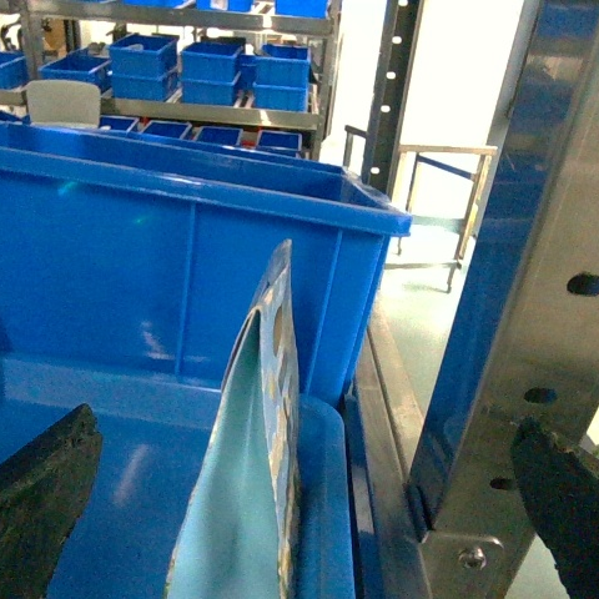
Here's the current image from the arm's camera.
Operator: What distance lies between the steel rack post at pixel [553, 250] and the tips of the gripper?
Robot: About 12 centimetres from the steel rack post at pixel [553, 250].
